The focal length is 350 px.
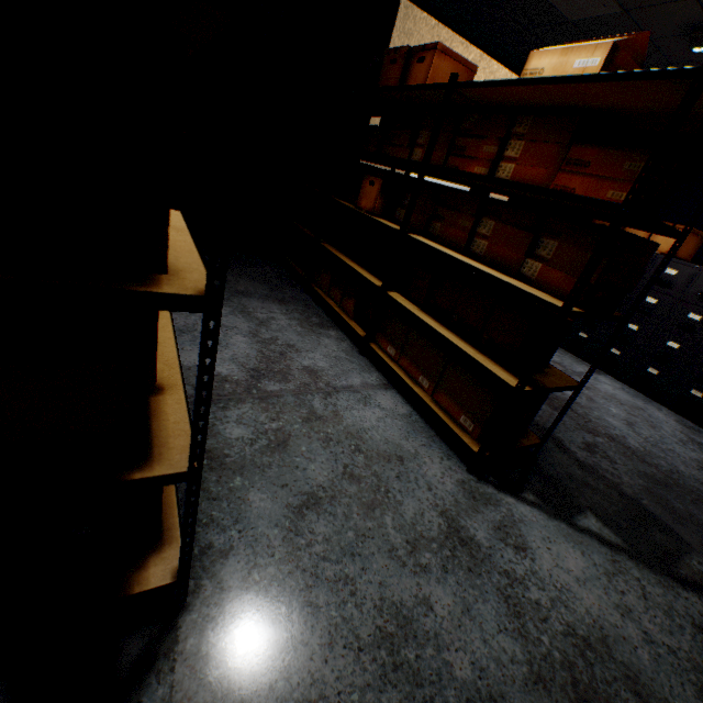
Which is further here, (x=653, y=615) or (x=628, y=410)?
(x=628, y=410)

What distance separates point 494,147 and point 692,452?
2907mm

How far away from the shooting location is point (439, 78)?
7.99 feet

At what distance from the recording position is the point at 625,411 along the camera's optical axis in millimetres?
3229

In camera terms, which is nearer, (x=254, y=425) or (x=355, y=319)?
(x=254, y=425)

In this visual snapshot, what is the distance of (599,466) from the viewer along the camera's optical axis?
2.28m

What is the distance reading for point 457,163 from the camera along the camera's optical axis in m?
2.28

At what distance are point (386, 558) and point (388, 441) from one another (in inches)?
26.4

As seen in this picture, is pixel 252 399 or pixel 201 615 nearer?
pixel 201 615

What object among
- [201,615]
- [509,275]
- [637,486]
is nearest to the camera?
[201,615]

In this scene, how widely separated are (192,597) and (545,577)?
4.37ft

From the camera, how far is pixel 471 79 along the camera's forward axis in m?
2.54

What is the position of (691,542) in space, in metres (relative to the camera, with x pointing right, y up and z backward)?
(1.81, -1.02, -1.87)

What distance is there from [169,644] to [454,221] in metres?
2.39

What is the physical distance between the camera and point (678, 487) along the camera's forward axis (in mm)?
2324

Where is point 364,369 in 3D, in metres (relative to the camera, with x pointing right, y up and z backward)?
(0.09, -0.13, -2.54)

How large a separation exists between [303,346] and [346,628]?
1.79 m

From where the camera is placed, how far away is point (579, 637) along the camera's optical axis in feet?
4.10

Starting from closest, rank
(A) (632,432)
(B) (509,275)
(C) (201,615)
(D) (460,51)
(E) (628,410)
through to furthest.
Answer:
(C) (201,615) → (B) (509,275) → (A) (632,432) → (E) (628,410) → (D) (460,51)

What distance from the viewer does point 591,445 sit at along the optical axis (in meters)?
2.49

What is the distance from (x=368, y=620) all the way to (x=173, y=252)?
1.20 metres

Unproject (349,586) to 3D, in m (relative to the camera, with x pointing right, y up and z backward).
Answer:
(-0.01, -0.79, -1.19)

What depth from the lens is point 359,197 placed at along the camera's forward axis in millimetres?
2902
